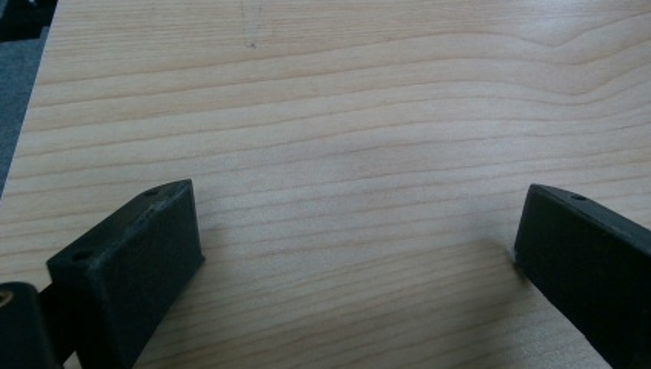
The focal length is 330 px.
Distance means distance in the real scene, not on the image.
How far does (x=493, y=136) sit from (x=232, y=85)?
9.6 centimetres

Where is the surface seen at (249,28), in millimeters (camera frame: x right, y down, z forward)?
(-31, -64, 136)

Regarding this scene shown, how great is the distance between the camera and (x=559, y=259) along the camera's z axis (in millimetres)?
74

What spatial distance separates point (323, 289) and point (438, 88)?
0.09 m

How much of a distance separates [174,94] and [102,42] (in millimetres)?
42

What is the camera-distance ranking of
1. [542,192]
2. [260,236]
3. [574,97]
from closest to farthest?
1. [542,192]
2. [260,236]
3. [574,97]

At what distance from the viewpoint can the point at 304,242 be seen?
10.0 centimetres

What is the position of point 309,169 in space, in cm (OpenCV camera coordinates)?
(-0.5, -0.5, 11.0)

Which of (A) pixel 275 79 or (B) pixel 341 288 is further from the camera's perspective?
(A) pixel 275 79

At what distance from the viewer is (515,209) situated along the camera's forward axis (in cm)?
10.5

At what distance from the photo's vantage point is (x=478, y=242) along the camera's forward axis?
101 mm

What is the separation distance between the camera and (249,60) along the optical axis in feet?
0.42

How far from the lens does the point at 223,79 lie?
0.411 feet

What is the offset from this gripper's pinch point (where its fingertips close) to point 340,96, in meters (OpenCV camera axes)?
(-0.004, -0.040, 0.010)

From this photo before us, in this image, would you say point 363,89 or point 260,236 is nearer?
point 260,236

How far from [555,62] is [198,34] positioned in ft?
0.47

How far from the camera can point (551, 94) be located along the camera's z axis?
12.5 centimetres

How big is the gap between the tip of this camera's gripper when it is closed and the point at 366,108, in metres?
0.04

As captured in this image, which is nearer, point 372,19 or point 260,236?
point 260,236

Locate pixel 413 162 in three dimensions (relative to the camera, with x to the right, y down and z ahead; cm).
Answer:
(3.0, -0.8, 11.2)

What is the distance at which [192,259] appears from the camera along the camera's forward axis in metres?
0.08

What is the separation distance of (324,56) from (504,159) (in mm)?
76

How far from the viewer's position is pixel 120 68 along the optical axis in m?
0.13

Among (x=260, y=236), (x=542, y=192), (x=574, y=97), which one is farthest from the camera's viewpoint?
(x=574, y=97)

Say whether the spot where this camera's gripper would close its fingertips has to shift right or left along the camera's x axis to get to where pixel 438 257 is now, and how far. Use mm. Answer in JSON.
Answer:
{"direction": "right", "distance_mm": 24}

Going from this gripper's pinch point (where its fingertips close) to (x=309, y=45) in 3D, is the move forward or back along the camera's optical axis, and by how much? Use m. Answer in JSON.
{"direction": "forward", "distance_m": 0.020}
